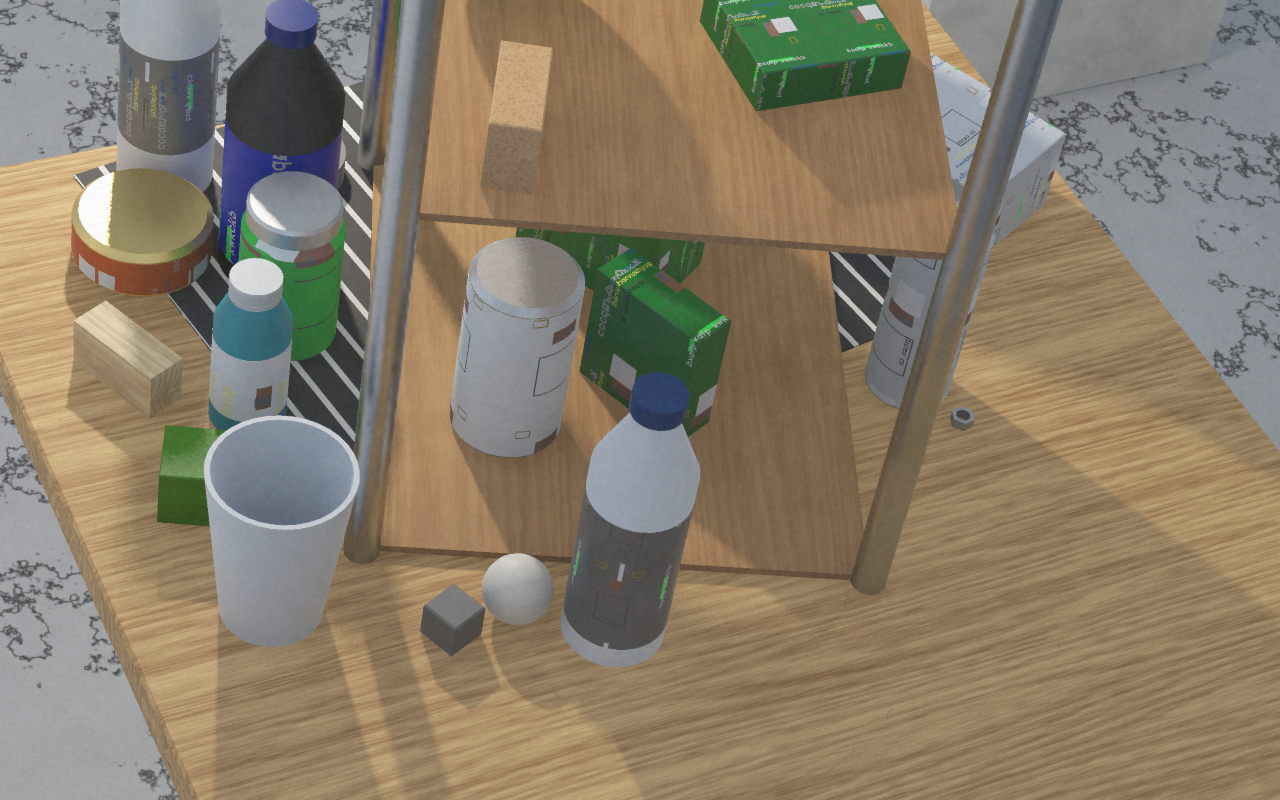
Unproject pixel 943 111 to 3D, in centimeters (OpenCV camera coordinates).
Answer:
(19.7, -18.7, 193.9)

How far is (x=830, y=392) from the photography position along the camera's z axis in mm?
1826

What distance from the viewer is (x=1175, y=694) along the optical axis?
1703 millimetres

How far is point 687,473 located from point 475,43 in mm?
260

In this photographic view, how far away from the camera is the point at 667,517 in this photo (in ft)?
5.17

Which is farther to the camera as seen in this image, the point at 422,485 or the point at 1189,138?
the point at 1189,138

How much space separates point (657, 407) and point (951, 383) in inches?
14.45

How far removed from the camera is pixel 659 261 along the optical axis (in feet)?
5.96

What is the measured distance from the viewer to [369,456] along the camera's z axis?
5.318ft

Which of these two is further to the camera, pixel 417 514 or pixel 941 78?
pixel 941 78

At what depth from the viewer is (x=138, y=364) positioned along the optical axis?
172.3 cm

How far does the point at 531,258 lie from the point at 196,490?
0.23 meters

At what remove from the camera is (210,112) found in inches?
72.37

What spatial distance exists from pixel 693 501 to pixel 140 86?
1.517 feet

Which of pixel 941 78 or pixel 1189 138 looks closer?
pixel 941 78

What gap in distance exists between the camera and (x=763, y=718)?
1648 millimetres

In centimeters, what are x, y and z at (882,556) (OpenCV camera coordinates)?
(13.8, 8.9, 169.8)
